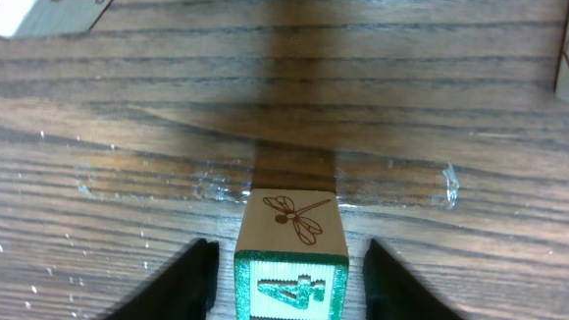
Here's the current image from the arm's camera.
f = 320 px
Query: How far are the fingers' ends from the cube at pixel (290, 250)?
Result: It's 15 millimetres.
